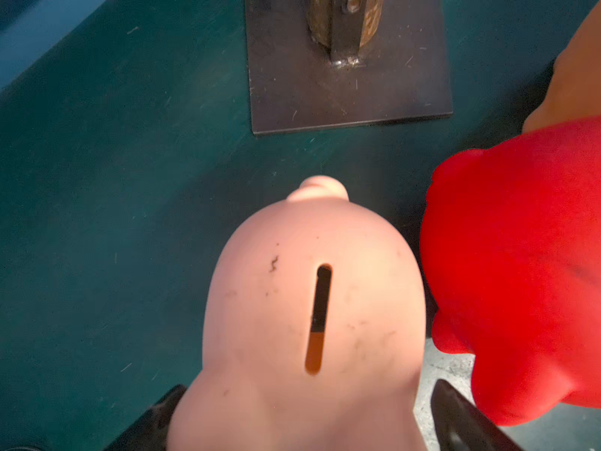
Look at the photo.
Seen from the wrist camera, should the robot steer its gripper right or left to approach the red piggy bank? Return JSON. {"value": "right"}
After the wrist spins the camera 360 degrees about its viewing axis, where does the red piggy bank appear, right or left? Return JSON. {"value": "right"}
